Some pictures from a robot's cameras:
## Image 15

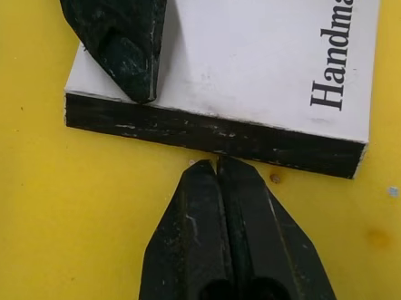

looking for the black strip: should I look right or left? right
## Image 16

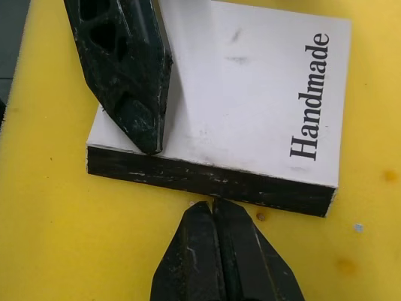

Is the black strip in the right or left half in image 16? right
